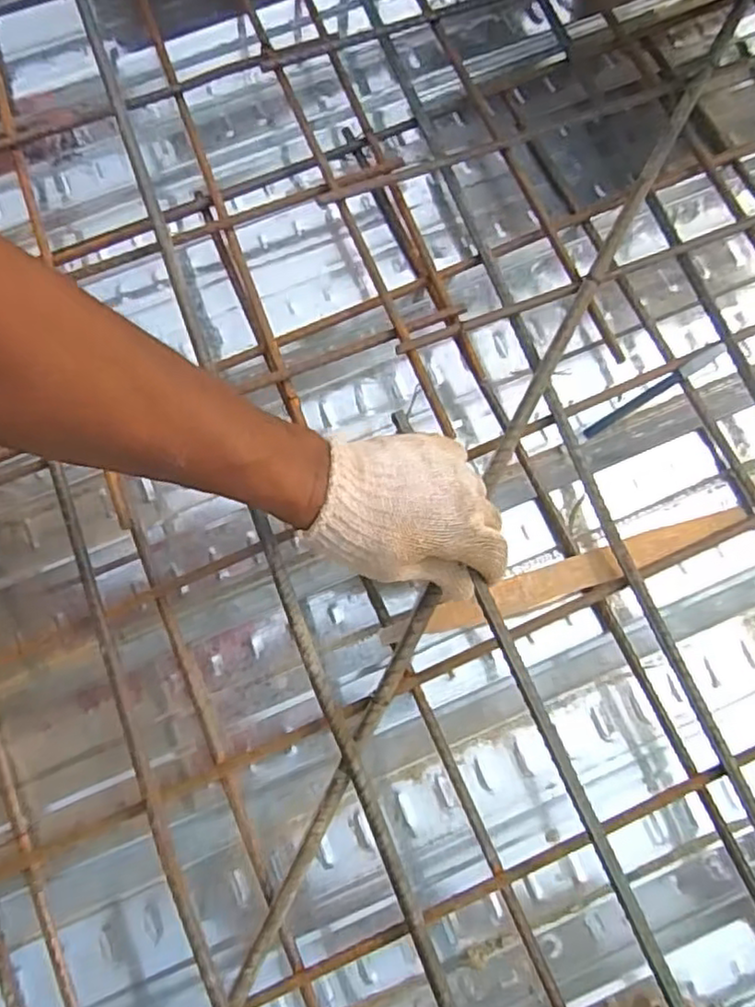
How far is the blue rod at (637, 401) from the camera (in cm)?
57.2
